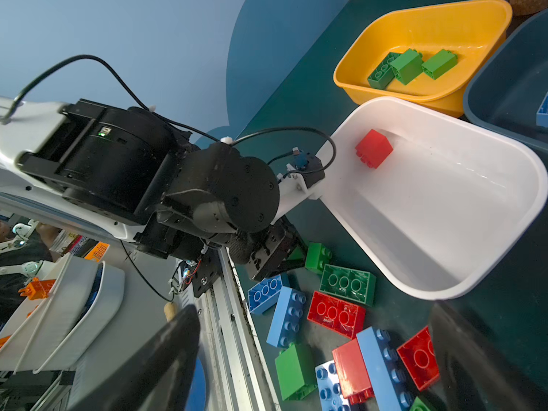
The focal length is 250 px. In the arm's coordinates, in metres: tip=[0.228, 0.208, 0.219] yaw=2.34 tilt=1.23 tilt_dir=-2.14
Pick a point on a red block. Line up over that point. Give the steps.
Red block: at (415, 352)
Going straight down, the gripper lands at: (426, 357)
Gap right in the picture ≈ -0.006 m
Gap up in the picture ≈ 0.003 m
Picture right, in the arm's axes = (cos(yaw), sin(yaw)) = (cos(2.34), sin(2.34)) = (-0.696, 0.718)
Picture up, in the arm's axes = (-sin(yaw), cos(yaw)) = (-0.718, -0.696)
Move = gap right · picture right + gap up · picture up = -0.006 · (-0.696, 0.718) + 0.003 · (-0.718, -0.696) = (0.002, -0.006) m
New position = tip + move = (0.228, 0.208) + (0.002, -0.006) = (0.230, 0.202) m
Distance to move = √(0.002² + (-0.006)²) = 0.006 m
Already lined up (within 0.02 m)? 0.006 < 0.02, so yes
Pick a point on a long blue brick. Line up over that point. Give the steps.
Long blue brick: at (393, 399)
Going straight down, the gripper lands at: (426, 357)
Gap right in the picture ≈ -0.031 m
Gap up in the picture ≈ -0.027 m
Picture right, in the arm's axes = (cos(yaw), sin(yaw)) = (cos(2.34), sin(2.34)) = (-0.696, 0.718)
Picture up, in the arm's axes = (-sin(yaw), cos(yaw)) = (-0.718, -0.696)
Move = gap right · picture right + gap up · picture up = -0.031 · (-0.696, 0.718) + (-0.027) · (-0.718, -0.696) = (0.041, -0.003) m
New position = tip + move = (0.228, 0.208) + (0.041, -0.003) = (0.269, 0.205) m
Distance to move = √(0.041² + (-0.003)²) = 0.041 m
Already lined up (within 0.02 m)? 0.041 ≥ 0.02, so no
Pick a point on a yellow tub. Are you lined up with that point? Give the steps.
Yellow tub: at (464, 27)
Going straight down, the gripper lands at: (426, 357)
Gap right in the picture ≈ 0.173 m
Gap up in the picture ≈ 0.366 m
Picture right, in the arm's axes = (cos(yaw), sin(yaw)) = (cos(2.34), sin(2.34)) = (-0.696, 0.718)
Picture up, in the arm's axes = (-sin(yaw), cos(yaw)) = (-0.718, -0.696)
Move = gap right · picture right + gap up · picture up = 0.173 · (-0.696, 0.718) + 0.366 · (-0.718, -0.696) = (-0.383, -0.131) m
New position = tip + move = (0.228, 0.208) + (-0.383, -0.131) = (-0.155, 0.077) m
Distance to move = √((-0.383)² + (-0.131)²) = 0.405 m
Lined up (within 0.02 m)? 0.405 ≥ 0.02, so no
